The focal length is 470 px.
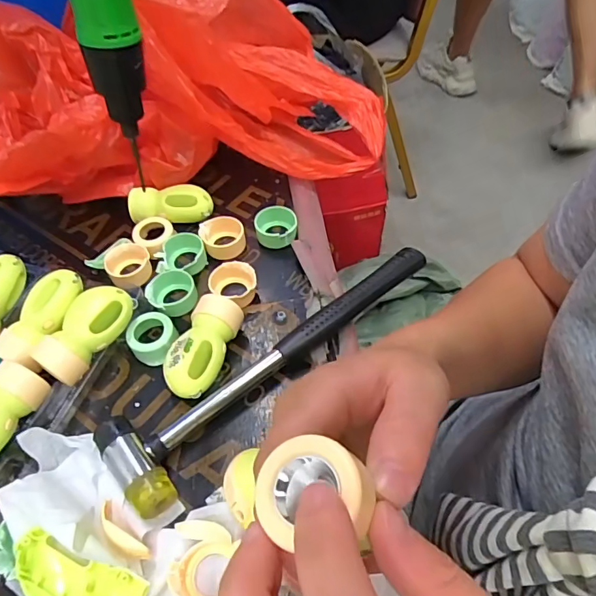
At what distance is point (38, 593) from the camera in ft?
0.695

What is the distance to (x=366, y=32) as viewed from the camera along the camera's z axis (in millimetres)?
1240

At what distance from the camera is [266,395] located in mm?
301

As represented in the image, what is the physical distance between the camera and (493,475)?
314 millimetres

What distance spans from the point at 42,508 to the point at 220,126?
1.014 feet

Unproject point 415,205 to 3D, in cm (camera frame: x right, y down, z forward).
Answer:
(35.7, -27.8, 146.2)

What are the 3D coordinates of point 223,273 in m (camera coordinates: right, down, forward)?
(-0.057, -0.018, 0.354)

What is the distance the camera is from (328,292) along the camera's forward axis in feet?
1.137

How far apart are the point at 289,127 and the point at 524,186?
1322 millimetres

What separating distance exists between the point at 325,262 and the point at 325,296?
0.035m

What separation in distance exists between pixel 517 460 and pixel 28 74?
0.476 meters

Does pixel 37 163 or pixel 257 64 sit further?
pixel 257 64

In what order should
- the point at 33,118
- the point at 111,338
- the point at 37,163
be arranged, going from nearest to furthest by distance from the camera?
the point at 111,338 < the point at 37,163 < the point at 33,118

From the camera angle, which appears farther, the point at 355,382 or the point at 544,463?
the point at 544,463

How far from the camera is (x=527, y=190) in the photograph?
4.966ft

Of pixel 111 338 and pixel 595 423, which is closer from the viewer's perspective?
pixel 595 423

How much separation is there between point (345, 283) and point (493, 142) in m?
1.059

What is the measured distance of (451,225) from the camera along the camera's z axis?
1.448m

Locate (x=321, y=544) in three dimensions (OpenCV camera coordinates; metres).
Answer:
(0.006, 0.058, 0.107)

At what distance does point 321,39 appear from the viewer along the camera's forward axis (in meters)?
1.009

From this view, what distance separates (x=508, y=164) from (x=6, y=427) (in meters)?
1.650

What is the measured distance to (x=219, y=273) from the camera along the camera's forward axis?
35.2 centimetres

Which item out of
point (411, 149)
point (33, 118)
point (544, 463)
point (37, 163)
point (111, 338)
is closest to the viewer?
point (544, 463)
